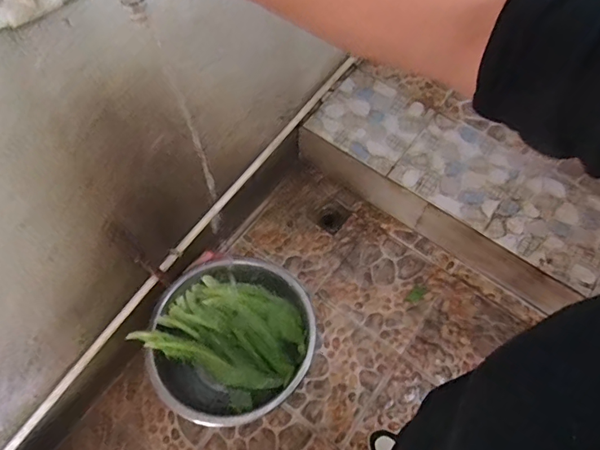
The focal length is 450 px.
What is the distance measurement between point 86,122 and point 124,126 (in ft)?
0.245

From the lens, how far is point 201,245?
3.812 feet

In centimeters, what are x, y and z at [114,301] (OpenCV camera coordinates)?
(-42.4, 17.6, 102.8)

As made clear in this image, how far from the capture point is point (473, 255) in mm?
1305

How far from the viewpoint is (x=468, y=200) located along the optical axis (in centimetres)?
122.3

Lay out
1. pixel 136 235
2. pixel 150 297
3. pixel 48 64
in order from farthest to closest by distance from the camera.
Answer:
pixel 150 297 → pixel 136 235 → pixel 48 64

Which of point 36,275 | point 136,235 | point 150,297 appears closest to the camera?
point 36,275

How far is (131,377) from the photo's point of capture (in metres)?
1.216

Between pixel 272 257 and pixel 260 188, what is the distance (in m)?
0.222

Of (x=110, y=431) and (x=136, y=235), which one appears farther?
(x=110, y=431)

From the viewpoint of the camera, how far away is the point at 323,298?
1.327 meters

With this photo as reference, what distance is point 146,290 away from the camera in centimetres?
108.7

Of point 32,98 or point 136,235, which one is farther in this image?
point 136,235

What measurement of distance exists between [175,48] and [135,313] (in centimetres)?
69.0

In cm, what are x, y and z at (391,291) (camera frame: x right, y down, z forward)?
(27.1, 19.7, 133.9)

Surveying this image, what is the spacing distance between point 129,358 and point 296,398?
469mm

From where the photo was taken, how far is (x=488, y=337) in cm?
127.3

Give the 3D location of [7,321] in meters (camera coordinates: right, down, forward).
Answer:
(-0.518, 0.170, 0.796)

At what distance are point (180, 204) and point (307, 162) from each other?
1.782 ft

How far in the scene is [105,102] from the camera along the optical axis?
2.289ft

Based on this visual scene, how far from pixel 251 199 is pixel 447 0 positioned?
114.7cm

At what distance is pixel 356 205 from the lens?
1.443 m

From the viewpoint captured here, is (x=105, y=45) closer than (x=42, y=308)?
Yes
